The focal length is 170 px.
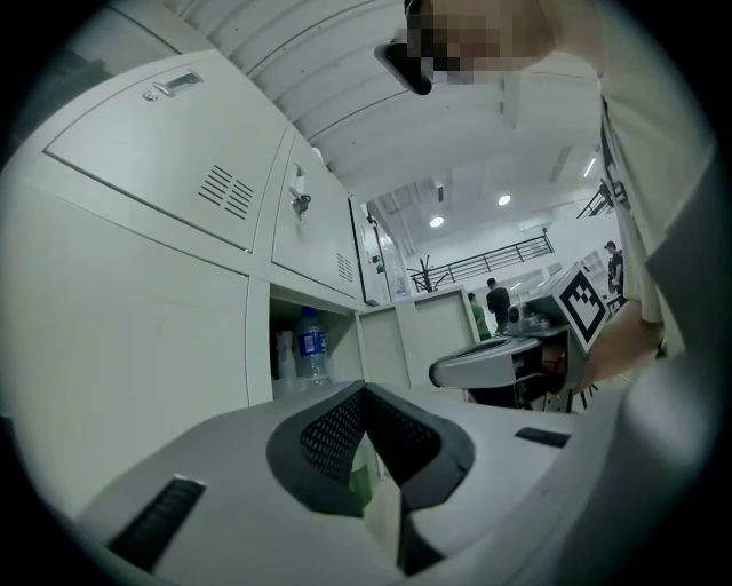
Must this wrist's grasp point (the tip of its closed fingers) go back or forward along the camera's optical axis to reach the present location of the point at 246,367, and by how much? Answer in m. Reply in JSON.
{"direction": "forward", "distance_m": 0.035}

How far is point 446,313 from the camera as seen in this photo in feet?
1.147

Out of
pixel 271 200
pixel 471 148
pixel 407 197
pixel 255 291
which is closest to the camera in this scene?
pixel 255 291

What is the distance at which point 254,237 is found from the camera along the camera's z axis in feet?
0.642

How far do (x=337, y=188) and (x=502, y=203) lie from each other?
21.175 feet

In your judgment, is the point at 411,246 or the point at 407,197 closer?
the point at 407,197

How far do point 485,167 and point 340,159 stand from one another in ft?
14.429

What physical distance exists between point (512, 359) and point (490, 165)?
558.1 cm

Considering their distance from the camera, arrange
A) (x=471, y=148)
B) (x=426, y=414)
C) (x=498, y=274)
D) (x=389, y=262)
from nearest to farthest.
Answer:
(x=426, y=414), (x=389, y=262), (x=471, y=148), (x=498, y=274)

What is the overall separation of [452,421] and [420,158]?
182.7cm

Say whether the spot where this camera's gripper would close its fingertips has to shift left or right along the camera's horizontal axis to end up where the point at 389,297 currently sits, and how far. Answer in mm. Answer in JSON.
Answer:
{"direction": "right", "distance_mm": 95}

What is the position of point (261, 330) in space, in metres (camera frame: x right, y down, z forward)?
(-0.118, 0.042, 0.175)

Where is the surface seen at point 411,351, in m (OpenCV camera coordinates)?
(0.096, 0.125, 0.347)

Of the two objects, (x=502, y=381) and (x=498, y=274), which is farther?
(x=498, y=274)

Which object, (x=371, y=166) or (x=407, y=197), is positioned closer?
(x=371, y=166)

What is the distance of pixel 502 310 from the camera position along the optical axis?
2.600 m

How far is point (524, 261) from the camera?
4.719 meters

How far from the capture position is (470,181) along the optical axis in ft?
12.388

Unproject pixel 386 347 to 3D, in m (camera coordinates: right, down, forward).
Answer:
(0.045, 0.124, 0.378)

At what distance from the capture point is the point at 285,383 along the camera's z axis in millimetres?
274

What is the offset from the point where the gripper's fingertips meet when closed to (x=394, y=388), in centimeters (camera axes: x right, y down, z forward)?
(1.0, 0.6, -1.1)

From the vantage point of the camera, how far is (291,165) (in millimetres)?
303

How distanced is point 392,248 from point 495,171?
500.3 cm

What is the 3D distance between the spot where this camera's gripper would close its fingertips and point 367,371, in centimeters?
29.6

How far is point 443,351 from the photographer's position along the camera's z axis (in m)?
0.333

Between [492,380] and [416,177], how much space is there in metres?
1.697

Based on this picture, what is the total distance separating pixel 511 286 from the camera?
4900 mm
